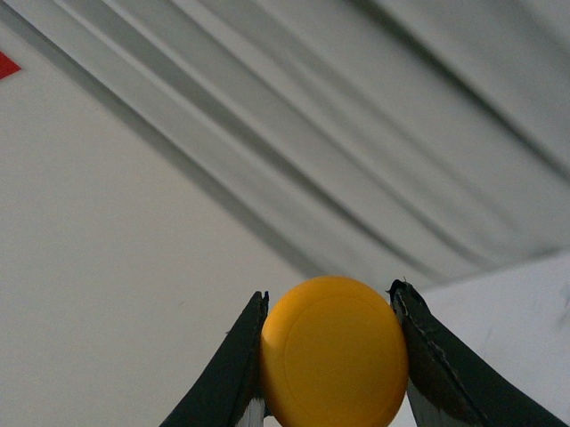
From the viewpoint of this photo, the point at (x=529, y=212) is 523 millimeters away.
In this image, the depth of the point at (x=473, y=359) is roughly 71 millimeters.
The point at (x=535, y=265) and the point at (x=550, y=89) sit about 306 millimeters from each other.
